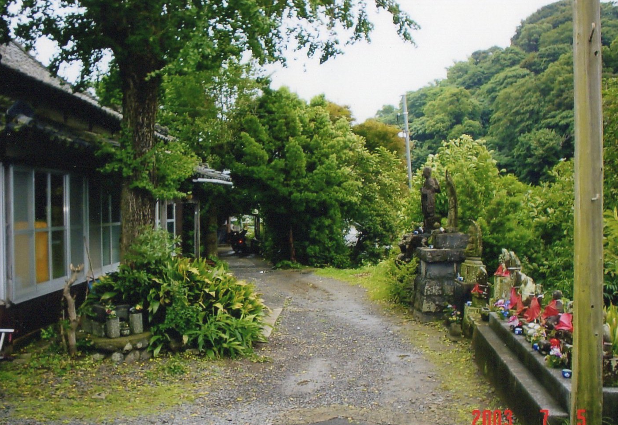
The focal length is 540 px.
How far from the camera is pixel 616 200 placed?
883 cm

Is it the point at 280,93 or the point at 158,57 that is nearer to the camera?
the point at 158,57

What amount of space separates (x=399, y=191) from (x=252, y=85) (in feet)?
27.9

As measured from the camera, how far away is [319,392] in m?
6.25

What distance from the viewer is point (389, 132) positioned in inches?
1074

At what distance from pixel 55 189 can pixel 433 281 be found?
660 centimetres

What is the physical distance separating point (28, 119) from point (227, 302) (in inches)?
149

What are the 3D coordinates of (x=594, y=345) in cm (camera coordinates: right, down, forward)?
(187, 87, 352)

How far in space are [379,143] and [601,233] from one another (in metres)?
23.5

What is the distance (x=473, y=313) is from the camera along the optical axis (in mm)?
8460

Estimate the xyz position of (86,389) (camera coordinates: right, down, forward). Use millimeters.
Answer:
(-2443, 1945, 5924)

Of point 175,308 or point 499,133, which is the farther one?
point 499,133

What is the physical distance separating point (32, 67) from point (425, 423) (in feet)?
27.2

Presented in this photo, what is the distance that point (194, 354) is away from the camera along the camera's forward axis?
24.4 feet

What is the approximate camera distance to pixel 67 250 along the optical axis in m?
8.40

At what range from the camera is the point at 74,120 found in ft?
31.0

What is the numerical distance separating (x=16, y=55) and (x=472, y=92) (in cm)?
3693

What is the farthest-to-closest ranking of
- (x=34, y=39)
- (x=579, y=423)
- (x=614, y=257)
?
(x=34, y=39) > (x=614, y=257) > (x=579, y=423)

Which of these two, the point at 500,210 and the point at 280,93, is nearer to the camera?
the point at 500,210

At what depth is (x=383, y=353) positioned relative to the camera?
803 centimetres

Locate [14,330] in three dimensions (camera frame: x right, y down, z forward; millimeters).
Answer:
(-3658, 1464, 6699)

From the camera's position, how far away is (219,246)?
3389 centimetres

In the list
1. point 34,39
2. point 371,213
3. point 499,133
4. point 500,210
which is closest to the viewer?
point 34,39
